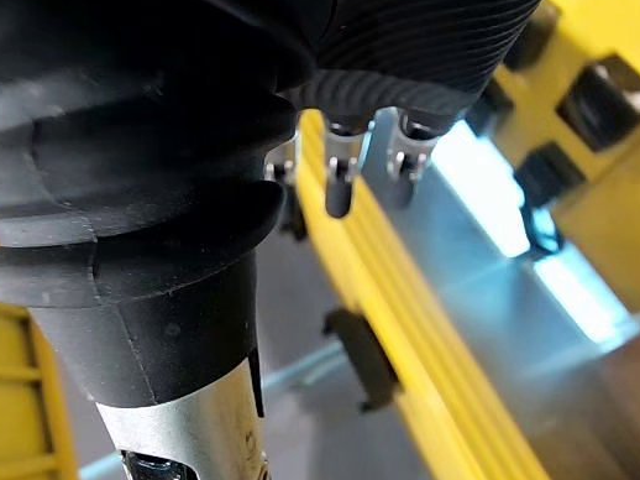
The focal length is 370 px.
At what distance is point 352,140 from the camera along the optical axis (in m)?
0.171

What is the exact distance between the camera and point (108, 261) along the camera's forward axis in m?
0.059

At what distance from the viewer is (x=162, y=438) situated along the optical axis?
84 mm

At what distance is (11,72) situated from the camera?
44mm

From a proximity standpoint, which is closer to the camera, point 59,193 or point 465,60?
point 59,193

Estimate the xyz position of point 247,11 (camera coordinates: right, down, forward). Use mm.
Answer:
(-10, -33, 55)

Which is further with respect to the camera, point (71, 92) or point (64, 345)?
point (64, 345)

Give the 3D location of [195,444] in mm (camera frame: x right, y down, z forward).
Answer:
(-31, 51, 88)

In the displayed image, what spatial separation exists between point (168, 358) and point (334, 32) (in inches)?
2.92

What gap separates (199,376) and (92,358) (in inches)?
0.89

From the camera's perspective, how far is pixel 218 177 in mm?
62

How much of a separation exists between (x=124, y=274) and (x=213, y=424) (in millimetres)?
50

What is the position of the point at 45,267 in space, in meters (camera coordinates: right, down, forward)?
(-0.045, 0.005, 0.058)

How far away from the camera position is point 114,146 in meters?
0.050

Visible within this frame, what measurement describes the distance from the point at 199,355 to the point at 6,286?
3.8 cm

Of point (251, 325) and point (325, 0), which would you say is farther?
point (251, 325)

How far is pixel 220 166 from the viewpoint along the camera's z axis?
6.1cm

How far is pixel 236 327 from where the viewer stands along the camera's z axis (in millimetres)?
83

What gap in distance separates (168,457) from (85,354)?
1.39 inches

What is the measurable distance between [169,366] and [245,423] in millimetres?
32

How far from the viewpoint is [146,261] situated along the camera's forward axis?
60 mm
